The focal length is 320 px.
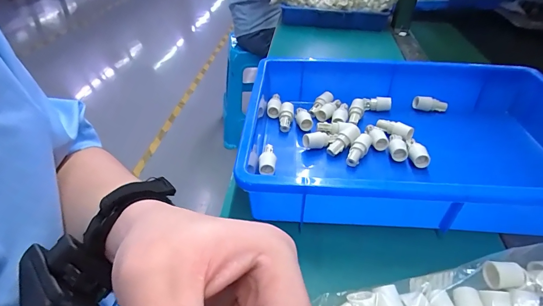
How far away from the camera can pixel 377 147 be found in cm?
44.2

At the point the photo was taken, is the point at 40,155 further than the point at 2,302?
Yes

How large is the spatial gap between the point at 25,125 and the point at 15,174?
0.032m

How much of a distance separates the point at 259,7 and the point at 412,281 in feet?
3.936

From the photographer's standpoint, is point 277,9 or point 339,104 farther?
point 277,9

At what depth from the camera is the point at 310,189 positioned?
0.985 ft

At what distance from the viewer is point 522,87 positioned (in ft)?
1.638

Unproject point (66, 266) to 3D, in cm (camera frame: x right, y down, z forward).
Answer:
(-10.6, 5.9, 16.6)

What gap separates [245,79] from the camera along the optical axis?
184.0 centimetres

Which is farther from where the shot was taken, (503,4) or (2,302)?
(503,4)

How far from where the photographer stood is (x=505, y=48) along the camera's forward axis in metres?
1.004

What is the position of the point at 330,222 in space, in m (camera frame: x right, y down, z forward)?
(0.064, 0.076, 0.351)

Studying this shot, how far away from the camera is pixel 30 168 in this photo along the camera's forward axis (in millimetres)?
215

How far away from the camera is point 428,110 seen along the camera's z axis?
0.532 metres

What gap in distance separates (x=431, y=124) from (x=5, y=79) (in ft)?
1.795

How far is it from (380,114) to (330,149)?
14.5 cm

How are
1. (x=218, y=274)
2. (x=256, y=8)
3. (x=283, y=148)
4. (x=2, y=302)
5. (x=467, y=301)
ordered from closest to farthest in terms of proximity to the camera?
(x=218, y=274), (x=2, y=302), (x=467, y=301), (x=283, y=148), (x=256, y=8)

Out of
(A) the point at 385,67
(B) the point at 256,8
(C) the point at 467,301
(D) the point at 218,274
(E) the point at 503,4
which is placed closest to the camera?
(D) the point at 218,274

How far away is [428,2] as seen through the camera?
3.315ft

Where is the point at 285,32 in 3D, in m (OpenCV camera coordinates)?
(0.041, -0.343, 0.918)

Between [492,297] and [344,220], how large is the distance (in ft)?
0.458

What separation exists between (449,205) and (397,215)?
4.9 centimetres

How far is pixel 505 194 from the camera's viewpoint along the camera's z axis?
0.293m
